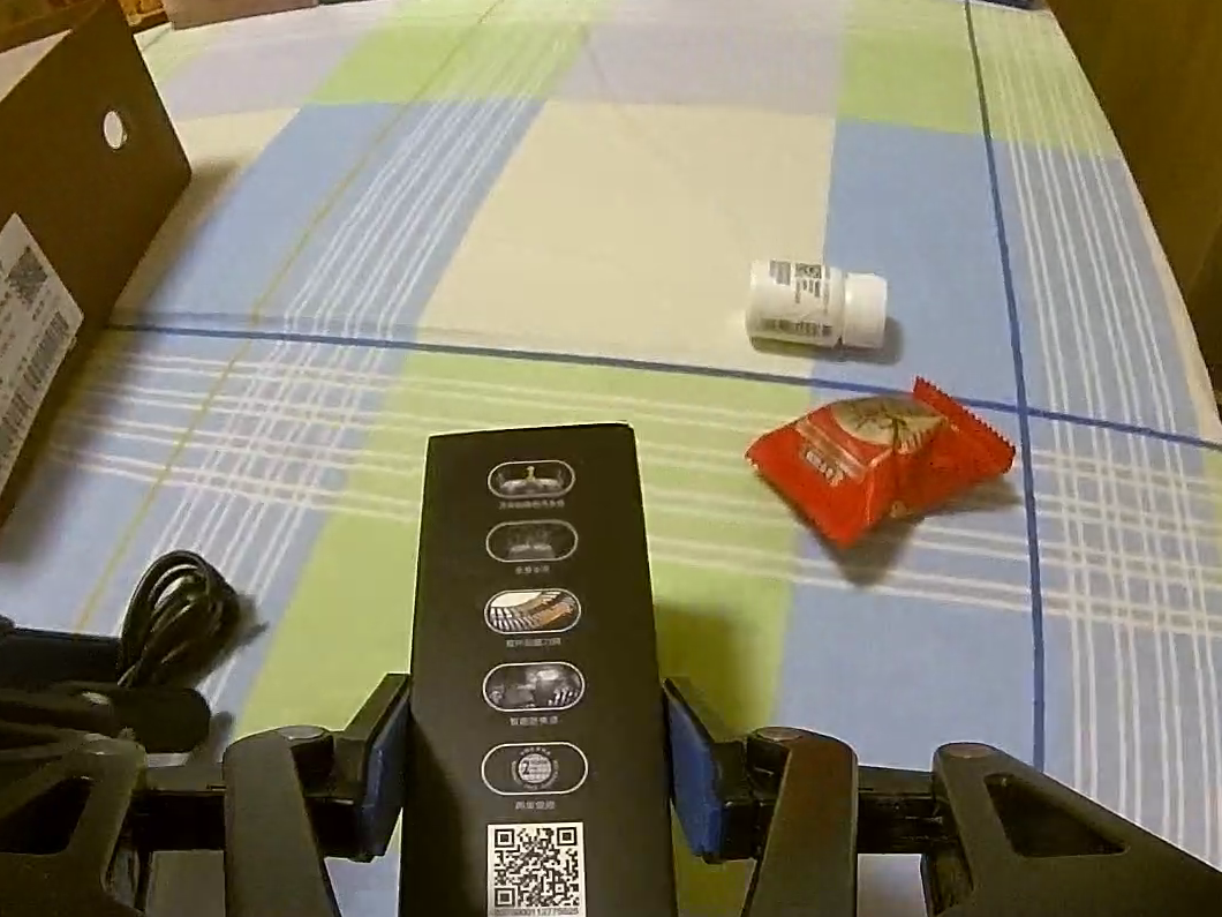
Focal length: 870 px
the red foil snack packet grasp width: 3.8 cm.
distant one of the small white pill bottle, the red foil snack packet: The small white pill bottle.
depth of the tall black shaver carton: 13.8 cm.
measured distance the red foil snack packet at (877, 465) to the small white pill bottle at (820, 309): 6.8 cm.
